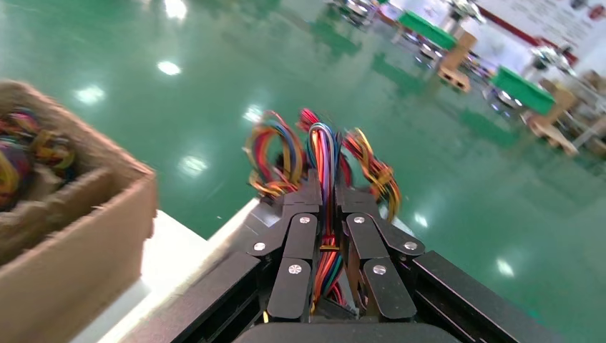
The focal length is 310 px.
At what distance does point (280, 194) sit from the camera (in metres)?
0.374

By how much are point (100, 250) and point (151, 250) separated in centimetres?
24.2

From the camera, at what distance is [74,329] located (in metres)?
0.485

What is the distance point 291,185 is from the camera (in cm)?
38.9

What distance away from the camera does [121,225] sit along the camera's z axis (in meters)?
0.405

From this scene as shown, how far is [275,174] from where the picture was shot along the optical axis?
15.21 inches

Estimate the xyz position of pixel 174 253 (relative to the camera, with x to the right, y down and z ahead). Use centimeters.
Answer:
(-26.6, 16.8, 64.1)

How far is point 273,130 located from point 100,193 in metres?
0.265

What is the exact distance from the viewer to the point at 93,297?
18.39 inches

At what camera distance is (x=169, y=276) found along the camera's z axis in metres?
0.606

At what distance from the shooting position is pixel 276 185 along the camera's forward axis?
1.239ft

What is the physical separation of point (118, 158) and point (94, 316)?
295 mm

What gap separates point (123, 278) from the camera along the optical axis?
20.03 inches

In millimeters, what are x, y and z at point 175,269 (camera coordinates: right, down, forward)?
(-253, 195, 617)

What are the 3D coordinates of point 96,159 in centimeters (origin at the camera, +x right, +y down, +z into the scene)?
(-28.7, -1.7, 43.2)
